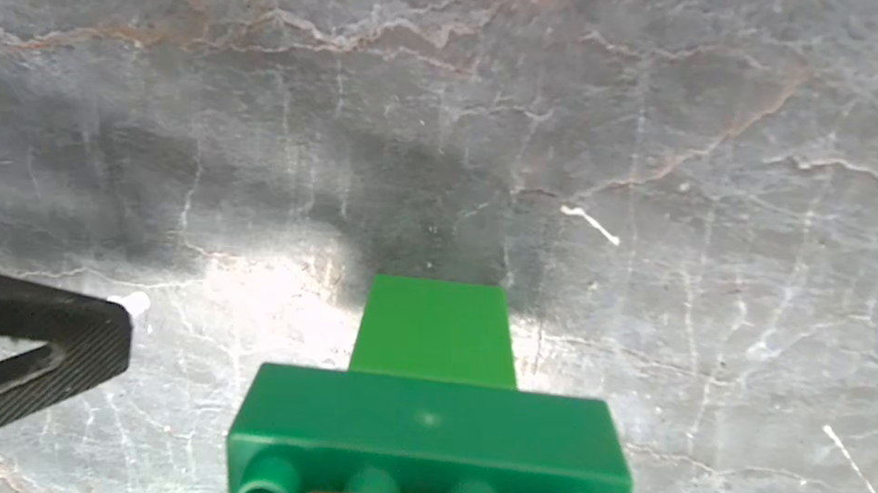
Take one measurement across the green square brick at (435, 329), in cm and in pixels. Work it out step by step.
Real size ≈ 3.1 cm
Opposite edges: (360, 321), (510, 338)
Size in pixels = √((510 - 360)² + (338 - 321)²) = 151 px
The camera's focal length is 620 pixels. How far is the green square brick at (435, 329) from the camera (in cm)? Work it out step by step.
Depth = focal length × real size / size in pixels = 620 × 3.1 / 151 = 12.7 cm
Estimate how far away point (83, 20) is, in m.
0.14
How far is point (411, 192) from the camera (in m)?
0.14
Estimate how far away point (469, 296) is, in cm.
14.2
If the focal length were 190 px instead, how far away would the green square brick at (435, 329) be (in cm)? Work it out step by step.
Depth = focal length × real size / size in pixels = 190 × 3.1 / 151 = 3.9 cm
